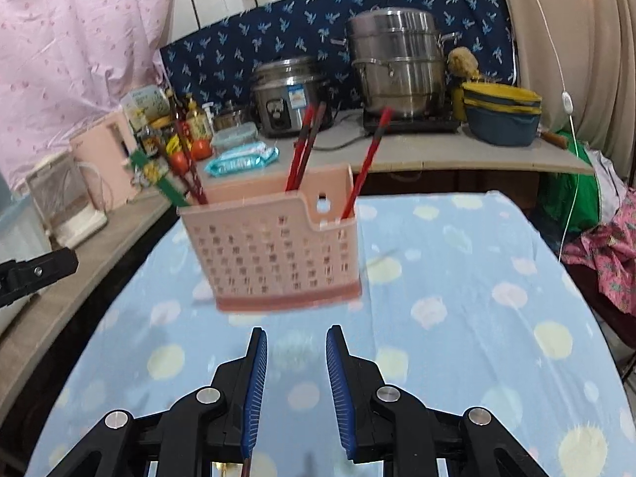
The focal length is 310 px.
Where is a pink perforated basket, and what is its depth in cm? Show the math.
Location: (272, 249)
Edges: (195, 251), (356, 231)
Size in the image = sqrt((356 - 195)^2 + (251 - 231)^2) = 162 px
Physical size: about 18.0 cm
Depth = focal length * physical size / size in the image = 310 * 18.0 / 162 = 34.4 cm
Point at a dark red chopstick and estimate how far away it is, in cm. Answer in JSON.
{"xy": [387, 114], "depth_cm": 28.6}
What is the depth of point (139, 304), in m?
0.427
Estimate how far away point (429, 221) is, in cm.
45.9
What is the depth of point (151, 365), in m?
0.331
